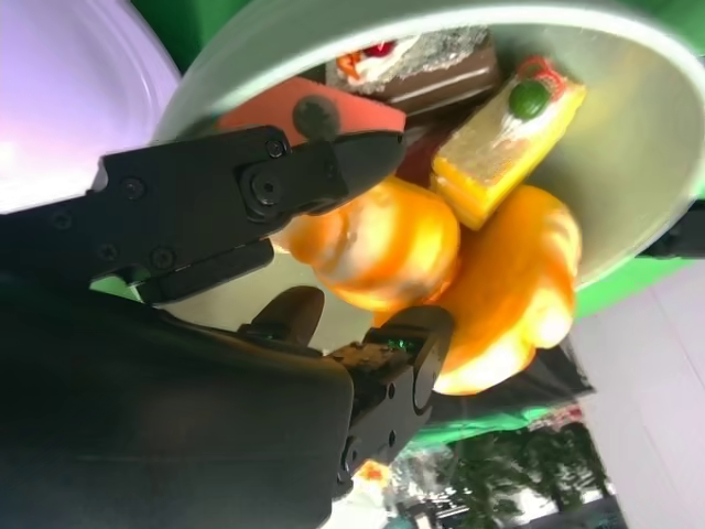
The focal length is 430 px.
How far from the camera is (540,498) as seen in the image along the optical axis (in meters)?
3.703

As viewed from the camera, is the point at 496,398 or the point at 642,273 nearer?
the point at 642,273

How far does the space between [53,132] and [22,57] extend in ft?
0.114

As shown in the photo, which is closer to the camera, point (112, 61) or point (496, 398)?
point (112, 61)

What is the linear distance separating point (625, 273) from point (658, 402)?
2.021m

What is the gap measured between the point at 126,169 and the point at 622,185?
0.647 feet

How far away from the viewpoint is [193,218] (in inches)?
2.97

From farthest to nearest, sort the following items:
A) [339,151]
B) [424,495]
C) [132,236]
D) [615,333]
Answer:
[615,333] > [424,495] > [339,151] > [132,236]

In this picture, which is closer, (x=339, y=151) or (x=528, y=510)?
(x=339, y=151)

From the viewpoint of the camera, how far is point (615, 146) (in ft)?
0.610

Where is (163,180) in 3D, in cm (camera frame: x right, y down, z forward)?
(-3.3, -1.4, 7.2)

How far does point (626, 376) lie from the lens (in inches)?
86.04

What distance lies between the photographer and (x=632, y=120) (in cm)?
17.1

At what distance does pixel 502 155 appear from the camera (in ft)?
0.571

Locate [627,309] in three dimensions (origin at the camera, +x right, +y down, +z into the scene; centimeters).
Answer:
(137.1, 23.3, 216.5)

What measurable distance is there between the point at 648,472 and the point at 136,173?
2742 mm

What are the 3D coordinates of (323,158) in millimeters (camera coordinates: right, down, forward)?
(-8, -23, 93)

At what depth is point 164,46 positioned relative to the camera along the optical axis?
16.0cm

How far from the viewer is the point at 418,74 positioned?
0.522 feet

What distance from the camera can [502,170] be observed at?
175 mm

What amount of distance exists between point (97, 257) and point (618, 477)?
9.361 feet

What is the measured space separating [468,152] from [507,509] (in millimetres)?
4301

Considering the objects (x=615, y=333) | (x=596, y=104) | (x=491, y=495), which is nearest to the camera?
(x=596, y=104)
